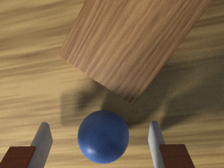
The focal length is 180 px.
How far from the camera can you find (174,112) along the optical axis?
147 millimetres

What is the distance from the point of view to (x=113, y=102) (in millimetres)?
152

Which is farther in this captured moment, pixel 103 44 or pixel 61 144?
pixel 61 144

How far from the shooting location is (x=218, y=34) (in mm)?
126

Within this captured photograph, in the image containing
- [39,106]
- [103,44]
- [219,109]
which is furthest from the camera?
[39,106]

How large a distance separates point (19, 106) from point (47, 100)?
29 millimetres

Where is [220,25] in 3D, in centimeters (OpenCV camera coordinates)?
(7.5, -4.1, 12.4)

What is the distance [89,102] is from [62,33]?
6.1 cm

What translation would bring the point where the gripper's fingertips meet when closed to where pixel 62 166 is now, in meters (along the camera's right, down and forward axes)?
(-0.040, 0.044, 0.034)

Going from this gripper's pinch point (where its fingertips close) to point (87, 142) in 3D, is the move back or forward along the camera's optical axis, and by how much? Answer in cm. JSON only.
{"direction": "back", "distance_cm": 2.3}

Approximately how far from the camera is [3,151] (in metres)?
0.183

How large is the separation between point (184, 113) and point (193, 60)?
0.043 m

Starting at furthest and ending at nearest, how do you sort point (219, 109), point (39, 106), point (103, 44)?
1. point (39, 106)
2. point (219, 109)
3. point (103, 44)

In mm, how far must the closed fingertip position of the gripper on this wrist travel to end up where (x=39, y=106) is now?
62

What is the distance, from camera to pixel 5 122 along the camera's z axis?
173 millimetres

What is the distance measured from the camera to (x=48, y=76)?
15.3 centimetres

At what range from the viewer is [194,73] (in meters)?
0.136

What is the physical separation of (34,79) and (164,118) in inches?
4.55

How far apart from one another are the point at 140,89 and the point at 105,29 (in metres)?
0.041

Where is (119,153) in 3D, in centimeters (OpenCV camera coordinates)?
(0.5, 4.9, 12.5)

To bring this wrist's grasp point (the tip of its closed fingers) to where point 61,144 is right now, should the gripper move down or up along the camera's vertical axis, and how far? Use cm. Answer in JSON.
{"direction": "down", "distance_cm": 1.9}

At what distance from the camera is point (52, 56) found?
0.483 ft

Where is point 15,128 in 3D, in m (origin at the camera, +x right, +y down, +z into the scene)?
(-0.093, 0.043, 0.173)

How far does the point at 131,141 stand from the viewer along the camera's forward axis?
0.160 meters
